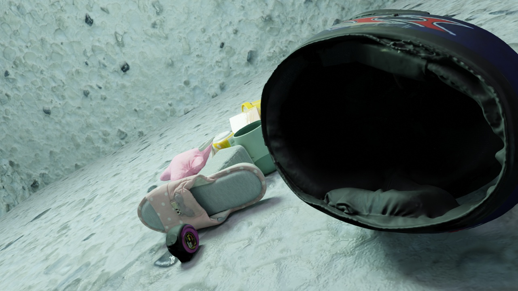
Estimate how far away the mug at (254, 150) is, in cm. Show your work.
Edge pixels: (249, 123), (266, 174)
Actual size parallel to the image plane: about 12.2 cm
Size in the image = sqrt((266 - 249)^2 + (174 - 123)^2) = 54 px
Focal length: about 370 px
Depth = focal length * actual size / size in the image = 370 * 12.2 / 54 = 83.6 cm
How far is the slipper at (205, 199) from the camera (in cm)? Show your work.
Edge pixels: (138, 216), (266, 183)
Actual size parallel to the image plane: about 25.3 cm
Size in the image = sqrt((266 - 138)^2 + (216 - 183)^2) = 132 px
Depth = focal length * actual size / size in the image = 370 * 25.3 / 132 = 70.9 cm
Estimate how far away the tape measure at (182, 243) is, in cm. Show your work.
Edge pixels: (182, 223), (182, 262)
Actual size parallel to the image plane: about 6.8 cm
Size in the image = 262 - 223 = 39 px
Depth = focal length * actual size / size in the image = 370 * 6.8 / 39 = 64.5 cm
